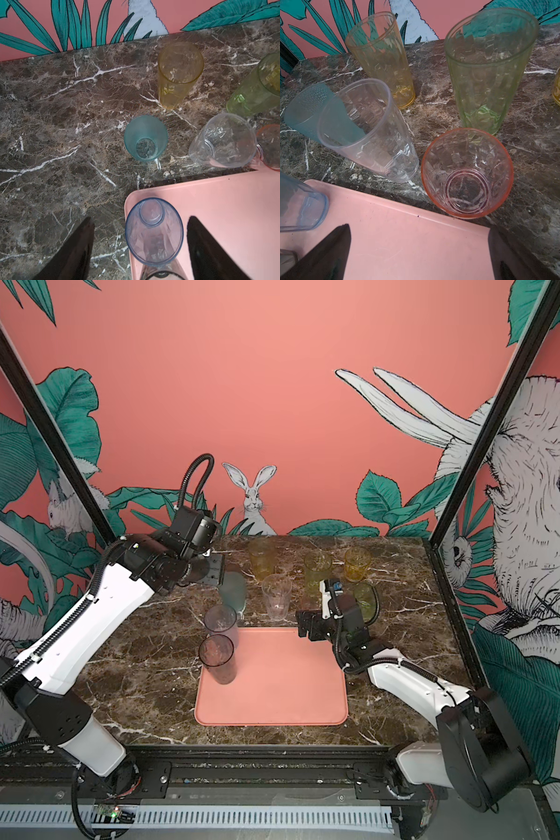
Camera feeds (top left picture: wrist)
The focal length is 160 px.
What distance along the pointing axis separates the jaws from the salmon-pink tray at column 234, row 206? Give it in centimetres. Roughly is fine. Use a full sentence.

Projected onto the approach axis, the distance from the fingertips to the salmon-pink tray at column 234, row 206 comes to 18 cm.

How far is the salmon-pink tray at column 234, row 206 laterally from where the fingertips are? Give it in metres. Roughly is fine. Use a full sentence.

The left/right displacement of the salmon-pink tray at column 234, row 206 relative to the tool tip is 0.22 m to the right.

